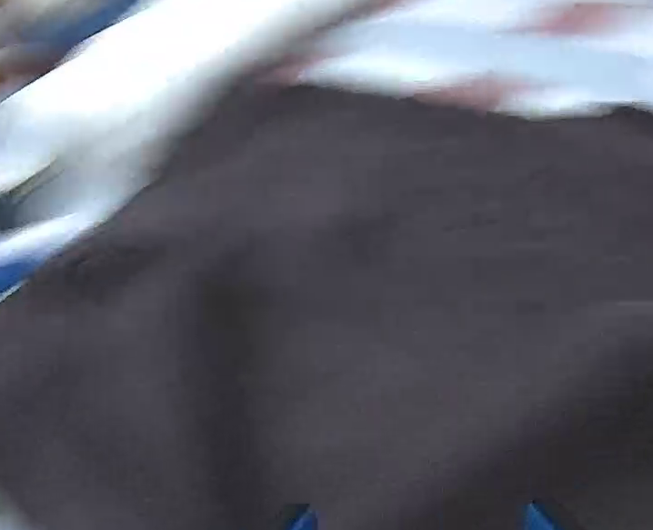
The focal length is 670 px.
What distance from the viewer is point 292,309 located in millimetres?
320

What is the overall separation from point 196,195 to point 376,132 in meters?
0.13

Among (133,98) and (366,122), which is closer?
(366,122)

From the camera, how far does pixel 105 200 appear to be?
550mm

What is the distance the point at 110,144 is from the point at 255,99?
0.12m

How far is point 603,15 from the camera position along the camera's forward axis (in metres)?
0.47

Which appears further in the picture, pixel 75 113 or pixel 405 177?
pixel 75 113

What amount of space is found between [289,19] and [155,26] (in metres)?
0.13

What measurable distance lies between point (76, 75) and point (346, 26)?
26.0cm

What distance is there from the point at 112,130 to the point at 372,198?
0.835 feet

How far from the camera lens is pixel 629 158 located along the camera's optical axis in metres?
0.34

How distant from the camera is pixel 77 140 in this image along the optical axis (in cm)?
53.0

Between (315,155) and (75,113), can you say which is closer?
(315,155)

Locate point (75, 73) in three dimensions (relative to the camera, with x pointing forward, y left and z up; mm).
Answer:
(609, 246, 190)

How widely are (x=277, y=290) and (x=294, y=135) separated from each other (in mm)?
165

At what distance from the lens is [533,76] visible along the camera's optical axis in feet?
1.46

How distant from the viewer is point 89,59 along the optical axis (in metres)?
0.62

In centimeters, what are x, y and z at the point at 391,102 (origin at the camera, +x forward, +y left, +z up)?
(44.3, -4.1, 10.9)

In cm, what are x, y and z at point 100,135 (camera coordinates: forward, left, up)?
(51.6, 18.2, 10.7)

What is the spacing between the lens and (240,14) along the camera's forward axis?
584 mm

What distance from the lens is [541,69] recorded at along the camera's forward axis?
0.45m
